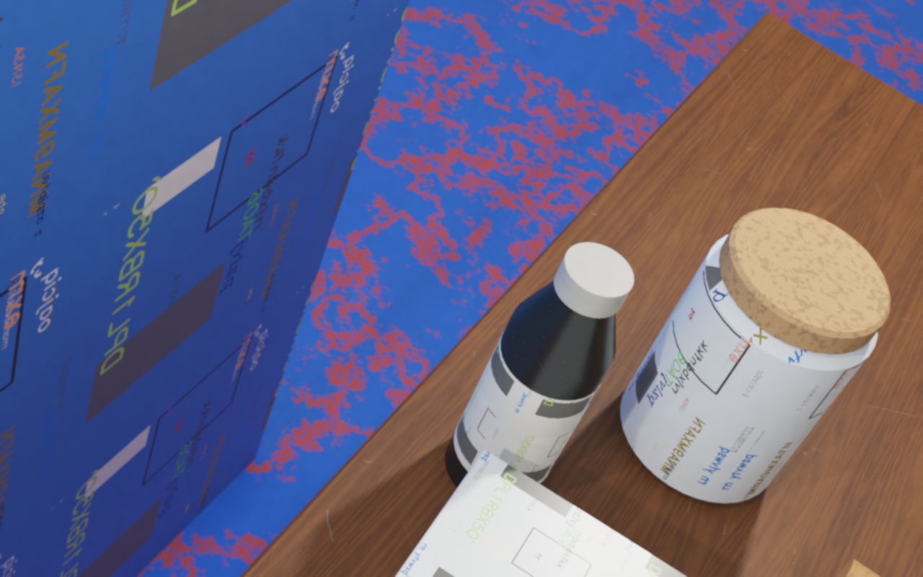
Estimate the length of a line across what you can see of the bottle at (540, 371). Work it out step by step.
Real span ≈ 4.6 cm
Endpoints: (495, 349), (592, 397)
Span in pixels = √((592 − 495)² + (397 − 349)²) = 108 px
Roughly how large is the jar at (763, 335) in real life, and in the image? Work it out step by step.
Real span ≈ 14.6 cm
Endpoints: (658, 476), (843, 231)
Span in pixels = √((843 − 658)² + (476 − 231)²) = 307 px
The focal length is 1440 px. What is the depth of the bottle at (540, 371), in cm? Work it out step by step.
Depth = focal length × real span ÷ span in pixels = 1440 × 4.6 ÷ 108 = 61.3 cm
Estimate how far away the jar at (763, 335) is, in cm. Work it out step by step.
Depth = focal length × real span ÷ span in pixels = 1440 × 14.6 ÷ 307 = 68.5 cm
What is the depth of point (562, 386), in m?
0.602
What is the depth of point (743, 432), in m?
0.662
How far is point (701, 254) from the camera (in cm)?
83.5
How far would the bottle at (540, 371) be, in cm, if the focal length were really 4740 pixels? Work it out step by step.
Depth = focal length × real span ÷ span in pixels = 4740 × 4.6 ÷ 108 = 201.9 cm
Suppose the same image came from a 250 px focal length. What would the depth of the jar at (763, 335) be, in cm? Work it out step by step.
Depth = focal length × real span ÷ span in pixels = 250 × 14.6 ÷ 307 = 11.9 cm
